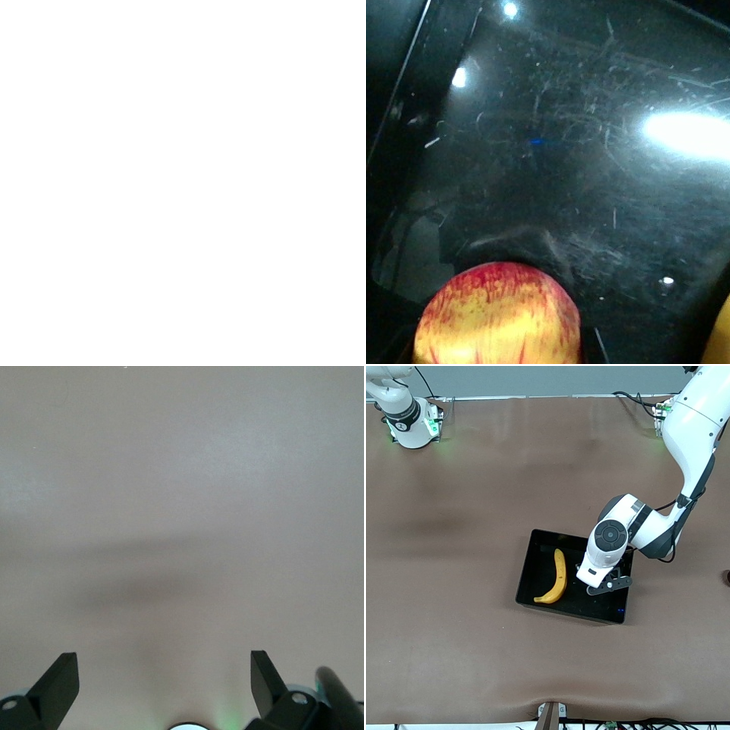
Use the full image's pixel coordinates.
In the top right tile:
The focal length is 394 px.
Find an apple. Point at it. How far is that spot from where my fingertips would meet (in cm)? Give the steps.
Where the fingertips would meet: pixel (498, 358), depth ≈ 16.4 cm
Apple: pixel (495, 317), depth ≈ 13.5 cm
Ahead = object depth - fingertip depth = 13.5 - 16.4 = -2.9 cm
Right of the fingertips ≈ 0.1 cm
Down from the fingertips ≈ -2.5 cm
Distance = √(ahead² + right² + down²) = √((-2.9)² + 0.1² + (-2.5)²) = 3.8 cm
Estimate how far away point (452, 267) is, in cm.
18.7
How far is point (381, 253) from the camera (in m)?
0.19
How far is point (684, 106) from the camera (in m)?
0.17
